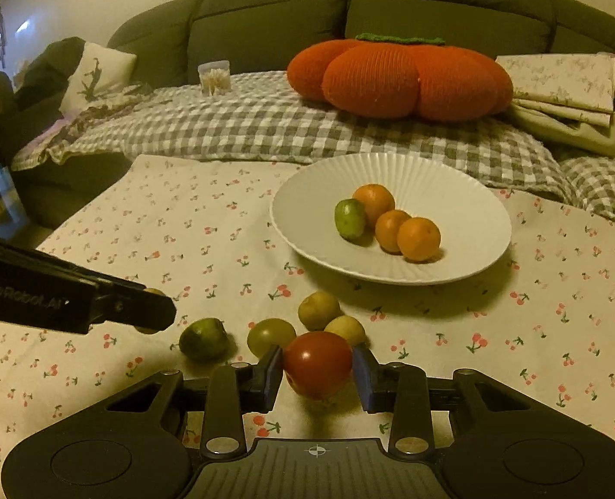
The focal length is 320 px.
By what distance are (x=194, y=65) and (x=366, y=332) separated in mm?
1150

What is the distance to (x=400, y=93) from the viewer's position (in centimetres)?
35.6

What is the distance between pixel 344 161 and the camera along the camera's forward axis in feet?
1.15

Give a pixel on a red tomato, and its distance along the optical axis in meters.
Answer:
(317,363), 0.132 meters

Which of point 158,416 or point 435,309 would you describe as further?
point 435,309

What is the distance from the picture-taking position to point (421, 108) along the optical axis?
0.37 metres

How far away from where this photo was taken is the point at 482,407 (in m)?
0.06

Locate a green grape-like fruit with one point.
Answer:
(270, 336)

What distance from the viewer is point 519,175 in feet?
1.08

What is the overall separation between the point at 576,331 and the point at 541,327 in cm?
3.7

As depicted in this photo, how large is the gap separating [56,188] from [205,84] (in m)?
0.62

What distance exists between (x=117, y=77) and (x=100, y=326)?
121.1 cm

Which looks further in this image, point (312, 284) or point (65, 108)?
point (65, 108)

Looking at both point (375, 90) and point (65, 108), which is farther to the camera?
point (65, 108)

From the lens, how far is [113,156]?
574 millimetres

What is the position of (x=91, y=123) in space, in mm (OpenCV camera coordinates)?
(-633, -380, 738)

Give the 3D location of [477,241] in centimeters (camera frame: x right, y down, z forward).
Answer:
(14.1, -0.9, 24.3)

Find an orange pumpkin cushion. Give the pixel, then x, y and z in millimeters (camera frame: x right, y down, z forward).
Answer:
[399, 79], at (111, -213, 349)

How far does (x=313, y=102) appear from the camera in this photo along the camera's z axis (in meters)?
0.47

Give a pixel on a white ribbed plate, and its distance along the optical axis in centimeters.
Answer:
[459, 177], 30.9 centimeters

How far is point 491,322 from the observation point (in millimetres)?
207
